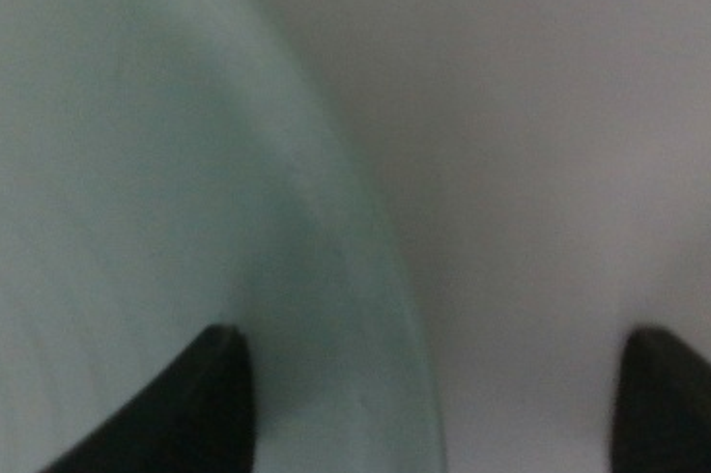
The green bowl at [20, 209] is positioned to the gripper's left.
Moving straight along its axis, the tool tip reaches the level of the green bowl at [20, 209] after 0.6 centimetres.
